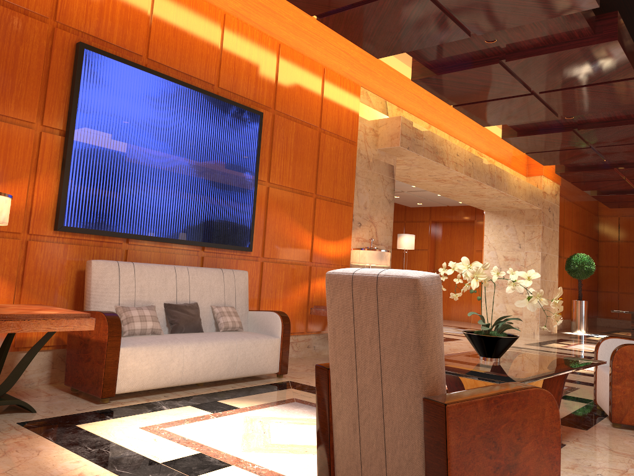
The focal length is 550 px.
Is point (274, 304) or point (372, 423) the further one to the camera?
point (274, 304)

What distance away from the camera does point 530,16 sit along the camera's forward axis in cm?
475

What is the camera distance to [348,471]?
6.76ft

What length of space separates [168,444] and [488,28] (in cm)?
432

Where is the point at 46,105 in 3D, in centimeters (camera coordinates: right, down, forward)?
(-199, -82, 404)

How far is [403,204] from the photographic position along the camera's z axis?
14166 mm

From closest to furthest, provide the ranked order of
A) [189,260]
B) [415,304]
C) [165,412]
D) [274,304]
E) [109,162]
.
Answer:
[415,304]
[165,412]
[109,162]
[189,260]
[274,304]

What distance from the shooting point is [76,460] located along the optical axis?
2547 mm

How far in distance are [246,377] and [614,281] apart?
15.8 metres

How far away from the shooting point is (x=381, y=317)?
188 centimetres

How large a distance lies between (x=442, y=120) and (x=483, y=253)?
4.78 metres

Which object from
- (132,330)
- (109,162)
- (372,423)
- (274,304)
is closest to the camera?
(372,423)

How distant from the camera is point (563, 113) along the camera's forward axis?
7.26 meters

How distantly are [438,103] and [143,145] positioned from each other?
18.9 ft

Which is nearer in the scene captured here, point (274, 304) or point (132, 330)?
point (132, 330)

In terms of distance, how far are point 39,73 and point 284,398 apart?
2999 mm

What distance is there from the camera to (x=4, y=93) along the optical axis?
3.81m

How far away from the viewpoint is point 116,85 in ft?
14.5

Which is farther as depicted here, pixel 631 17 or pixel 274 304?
pixel 631 17

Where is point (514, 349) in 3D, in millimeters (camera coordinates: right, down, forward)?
(1438, 975, 4002)

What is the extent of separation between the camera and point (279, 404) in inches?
154

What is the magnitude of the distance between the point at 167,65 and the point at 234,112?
0.82m

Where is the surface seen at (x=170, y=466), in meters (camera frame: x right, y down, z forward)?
(-0.68, 1.17, 2.56)
